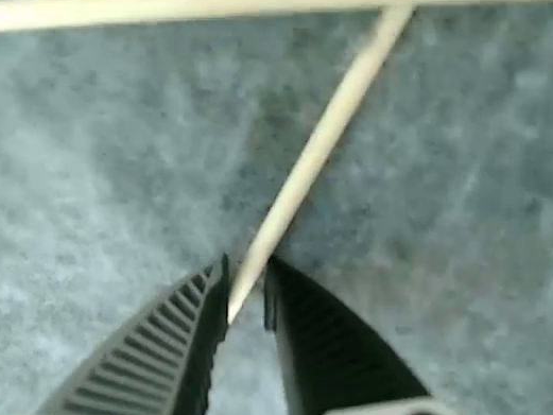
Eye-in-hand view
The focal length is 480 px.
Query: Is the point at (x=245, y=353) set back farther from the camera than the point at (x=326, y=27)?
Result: Yes.
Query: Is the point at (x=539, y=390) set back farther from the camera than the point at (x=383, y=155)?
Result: Yes.
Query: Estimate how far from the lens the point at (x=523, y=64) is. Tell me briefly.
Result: Close to 4.3 inches.
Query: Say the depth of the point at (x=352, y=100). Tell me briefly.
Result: I'd estimate 4.5 inches.
